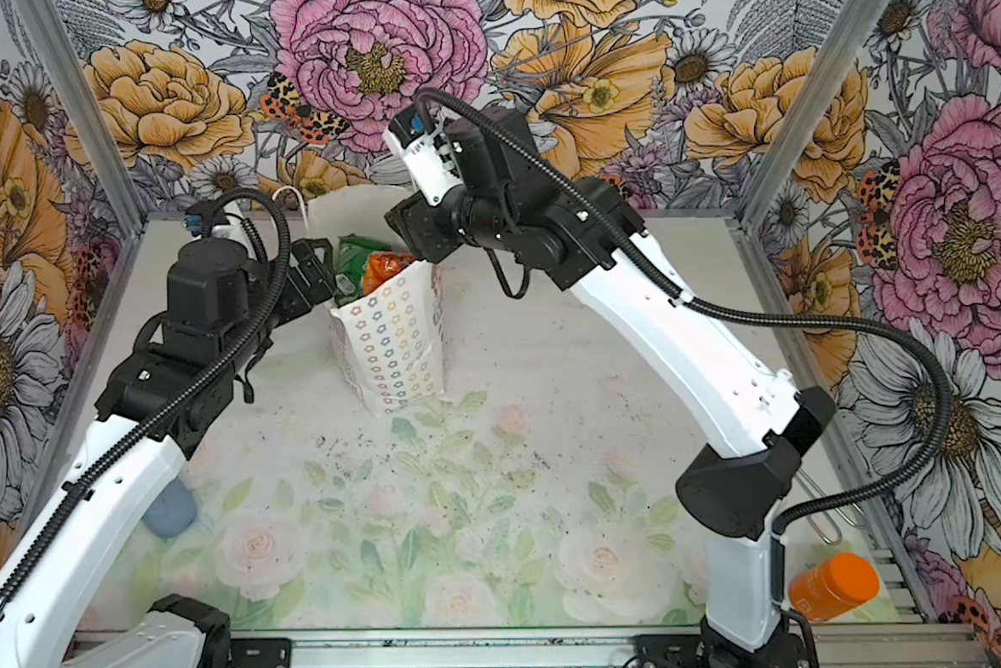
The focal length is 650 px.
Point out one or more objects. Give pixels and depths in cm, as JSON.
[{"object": "orange bottle", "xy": [841, 584], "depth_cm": 72.4}]
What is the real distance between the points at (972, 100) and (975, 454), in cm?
42.8
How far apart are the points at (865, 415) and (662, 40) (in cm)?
64.7
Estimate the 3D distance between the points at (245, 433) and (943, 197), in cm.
99.3
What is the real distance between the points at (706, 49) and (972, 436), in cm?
63.9
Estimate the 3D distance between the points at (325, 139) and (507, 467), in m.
0.634
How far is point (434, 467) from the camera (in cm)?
91.7
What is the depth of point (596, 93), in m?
1.077
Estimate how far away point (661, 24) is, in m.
0.990
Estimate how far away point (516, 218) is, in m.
0.533
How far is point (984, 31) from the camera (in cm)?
76.6
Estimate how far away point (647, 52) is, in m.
1.025
